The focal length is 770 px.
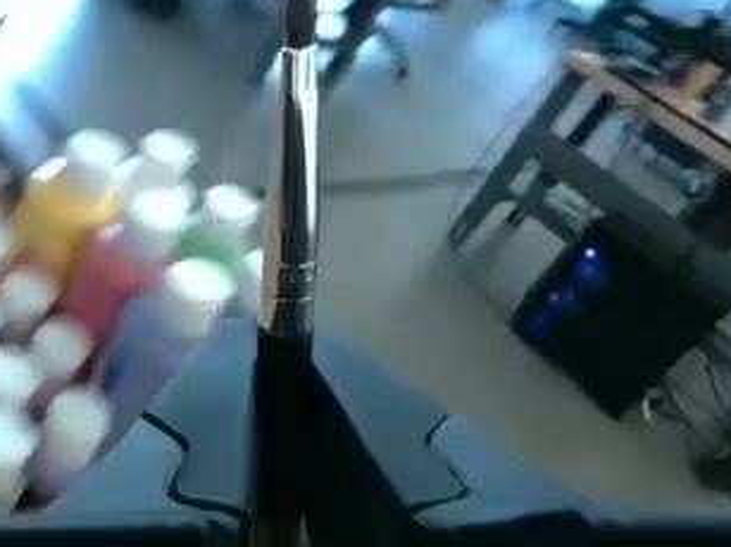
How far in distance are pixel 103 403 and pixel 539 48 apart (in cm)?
494.3

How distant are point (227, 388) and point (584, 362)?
108.13 inches

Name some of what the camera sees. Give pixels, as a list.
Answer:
- held brush (289, 162)

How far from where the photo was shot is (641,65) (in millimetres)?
2995

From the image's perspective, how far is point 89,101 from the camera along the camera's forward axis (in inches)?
100.84

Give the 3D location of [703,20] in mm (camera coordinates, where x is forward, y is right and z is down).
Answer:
(2974, 1184, -910)

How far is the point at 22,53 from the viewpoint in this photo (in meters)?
2.558

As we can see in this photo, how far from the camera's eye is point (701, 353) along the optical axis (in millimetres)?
2782

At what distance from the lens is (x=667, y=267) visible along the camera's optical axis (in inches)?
101.02

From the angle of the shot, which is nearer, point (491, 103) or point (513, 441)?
point (513, 441)

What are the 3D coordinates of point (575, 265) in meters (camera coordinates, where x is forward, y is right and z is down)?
(2.722, 0.669, -0.033)

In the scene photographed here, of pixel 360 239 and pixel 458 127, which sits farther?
pixel 458 127

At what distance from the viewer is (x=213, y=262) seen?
391 millimetres

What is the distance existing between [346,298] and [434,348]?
309 millimetres

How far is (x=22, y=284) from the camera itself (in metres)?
0.358

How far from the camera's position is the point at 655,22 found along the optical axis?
3.020 metres

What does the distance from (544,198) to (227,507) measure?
124.95 inches
